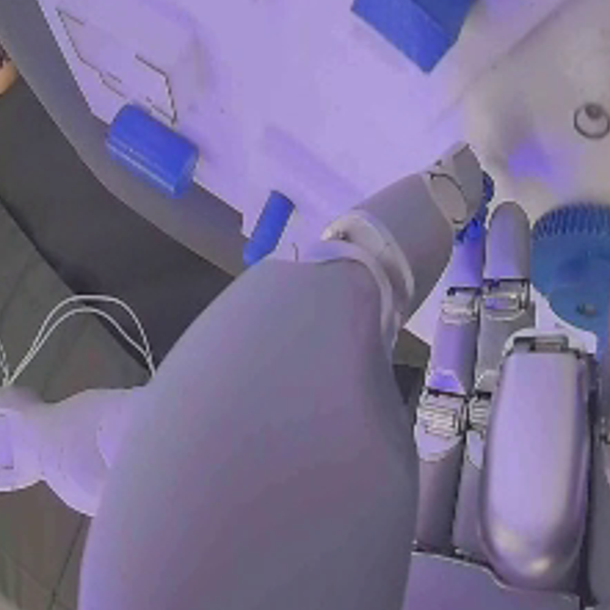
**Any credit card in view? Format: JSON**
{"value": false}

**Need the farther of the point at x=277, y=84 and the point at x=324, y=26 from the camera. Format: JSON**
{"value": "point at x=277, y=84"}

**Point to a blue gear. Format: JSON**
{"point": [594, 255]}

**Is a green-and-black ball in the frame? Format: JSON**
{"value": false}

